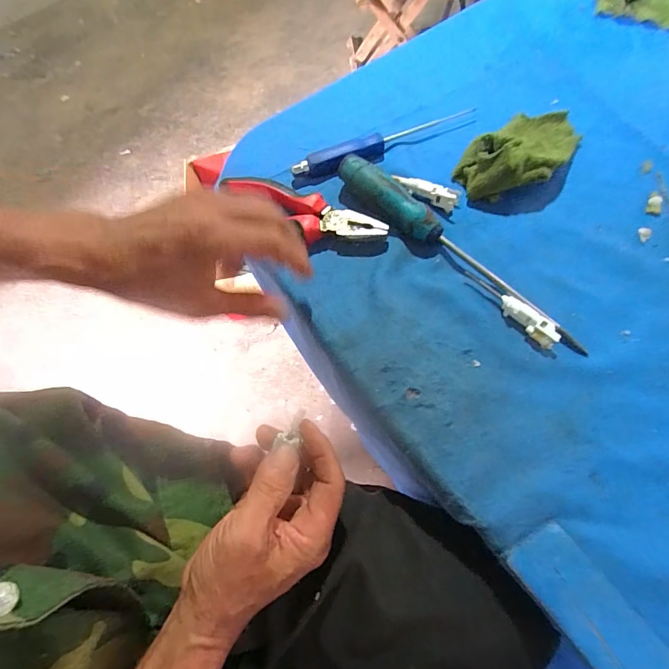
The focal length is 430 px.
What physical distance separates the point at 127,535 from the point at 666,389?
15.82 inches

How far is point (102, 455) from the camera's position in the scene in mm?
341

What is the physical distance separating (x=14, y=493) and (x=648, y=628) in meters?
0.410

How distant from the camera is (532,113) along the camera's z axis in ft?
1.391

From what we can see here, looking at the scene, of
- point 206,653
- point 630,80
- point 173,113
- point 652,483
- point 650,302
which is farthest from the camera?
point 173,113

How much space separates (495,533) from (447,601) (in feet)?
0.189

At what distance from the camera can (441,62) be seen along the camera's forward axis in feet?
1.559

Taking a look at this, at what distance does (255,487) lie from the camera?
27.5 cm

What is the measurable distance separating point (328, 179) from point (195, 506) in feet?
1.011

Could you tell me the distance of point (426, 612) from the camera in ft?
0.934

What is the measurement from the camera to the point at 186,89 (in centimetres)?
149.1

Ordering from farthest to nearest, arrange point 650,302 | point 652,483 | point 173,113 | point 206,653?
1. point 173,113
2. point 650,302
3. point 652,483
4. point 206,653

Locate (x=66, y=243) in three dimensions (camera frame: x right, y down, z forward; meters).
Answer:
(-0.171, -0.058, 0.275)

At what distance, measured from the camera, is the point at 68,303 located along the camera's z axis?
1.122 metres

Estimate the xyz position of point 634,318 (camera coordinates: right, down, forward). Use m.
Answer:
(0.234, -0.013, 0.334)

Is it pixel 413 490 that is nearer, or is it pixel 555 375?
pixel 555 375

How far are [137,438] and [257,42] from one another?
163.0cm

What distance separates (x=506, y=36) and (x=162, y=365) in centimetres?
97.5

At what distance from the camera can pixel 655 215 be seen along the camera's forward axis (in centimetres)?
36.9

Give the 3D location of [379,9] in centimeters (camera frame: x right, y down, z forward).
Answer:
(13.2, -95.2, 125.9)

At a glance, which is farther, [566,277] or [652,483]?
[566,277]

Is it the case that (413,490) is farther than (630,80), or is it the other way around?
(630,80)

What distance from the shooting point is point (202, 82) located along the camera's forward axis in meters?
1.490
